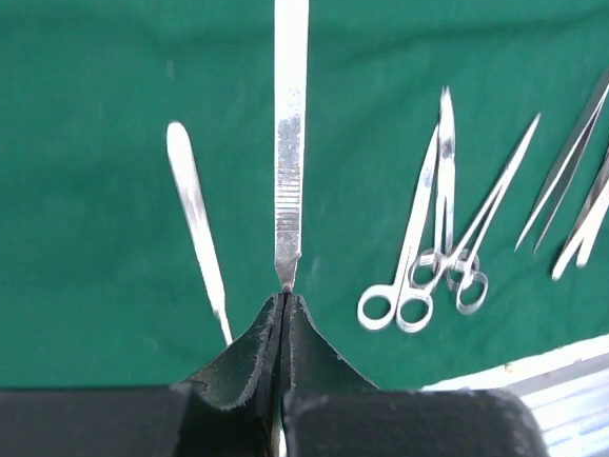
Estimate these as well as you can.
[INFO] pixel <216, 264> to pixel <388, 383> straight line (mm): 156
[INFO] farther target (pixel <228, 75>, pixel <290, 156>): pixel <228, 75>
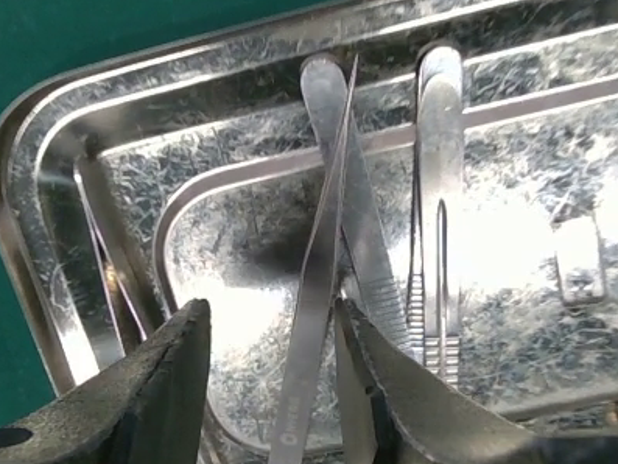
[INFO] pixel <352, 125> to pixel <528, 450> straight line (mm): 129
[INFO] farther target (pixel <528, 450>, pixel <604, 75>): pixel <604, 75>
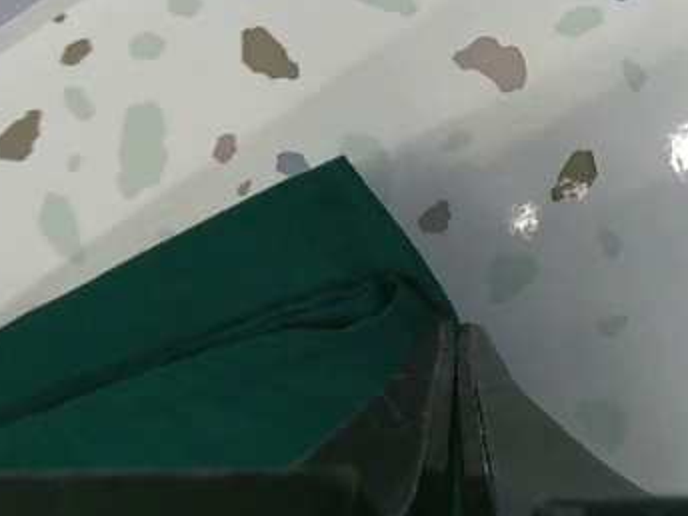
[INFO] pixel <661, 355> to pixel <173, 181> straight line (mm): 144
[INFO] farther target (pixel <13, 465>, pixel <661, 355>): pixel <13, 465>
